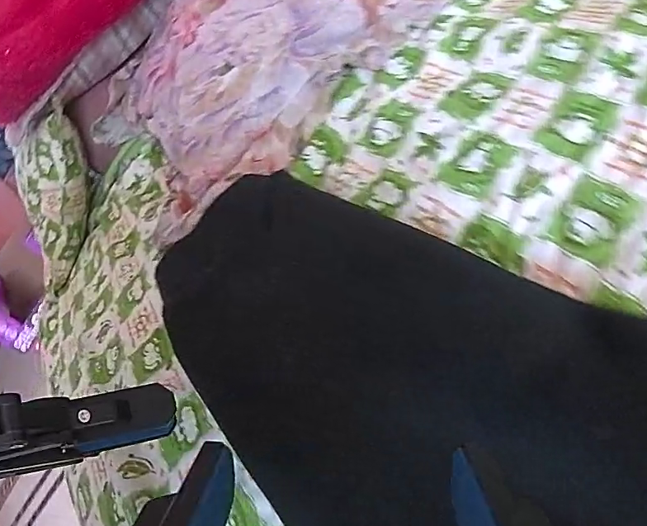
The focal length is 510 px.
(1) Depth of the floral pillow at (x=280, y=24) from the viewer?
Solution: 40.0 cm
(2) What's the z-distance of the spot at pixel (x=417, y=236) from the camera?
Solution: 24.5 cm
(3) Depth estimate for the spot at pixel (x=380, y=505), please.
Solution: 18.9 cm
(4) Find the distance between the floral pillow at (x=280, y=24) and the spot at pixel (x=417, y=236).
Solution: 26.0 cm
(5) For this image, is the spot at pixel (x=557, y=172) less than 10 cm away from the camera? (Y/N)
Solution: N
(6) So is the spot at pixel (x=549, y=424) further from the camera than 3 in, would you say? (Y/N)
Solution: Y
